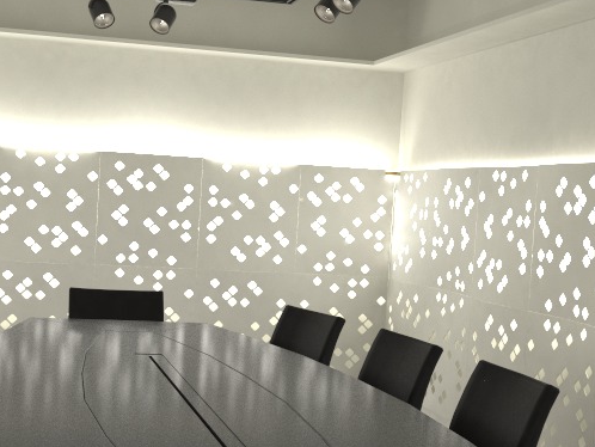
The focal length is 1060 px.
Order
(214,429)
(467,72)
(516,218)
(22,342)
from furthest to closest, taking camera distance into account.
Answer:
(467,72), (516,218), (22,342), (214,429)

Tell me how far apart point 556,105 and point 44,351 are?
2.60 metres

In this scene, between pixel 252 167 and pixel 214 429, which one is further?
pixel 252 167

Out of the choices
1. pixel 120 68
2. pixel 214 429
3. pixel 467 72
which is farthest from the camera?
pixel 120 68

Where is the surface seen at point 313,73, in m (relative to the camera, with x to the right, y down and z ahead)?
(0.10, -0.91, 6.48)

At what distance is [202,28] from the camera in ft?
20.6

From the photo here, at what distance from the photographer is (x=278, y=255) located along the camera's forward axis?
20.7ft

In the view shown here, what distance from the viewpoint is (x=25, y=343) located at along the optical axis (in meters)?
3.51

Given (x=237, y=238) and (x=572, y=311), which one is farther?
(x=237, y=238)

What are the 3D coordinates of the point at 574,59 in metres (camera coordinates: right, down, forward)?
(1.19, -0.71, 4.66)

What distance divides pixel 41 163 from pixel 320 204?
166 centimetres

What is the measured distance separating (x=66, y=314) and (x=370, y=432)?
3.82 meters

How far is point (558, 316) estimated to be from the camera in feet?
15.0

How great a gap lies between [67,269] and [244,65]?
1.61m

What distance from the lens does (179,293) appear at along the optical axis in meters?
6.17

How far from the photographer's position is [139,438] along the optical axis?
2256mm

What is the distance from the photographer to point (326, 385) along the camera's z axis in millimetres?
3078

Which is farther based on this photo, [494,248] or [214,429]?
[494,248]

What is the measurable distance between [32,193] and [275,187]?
142 cm

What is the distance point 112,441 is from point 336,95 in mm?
4537

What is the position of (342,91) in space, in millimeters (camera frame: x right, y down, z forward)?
(272, -809, 6534)

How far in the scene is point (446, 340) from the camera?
5.80 m

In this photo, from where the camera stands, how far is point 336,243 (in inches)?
253
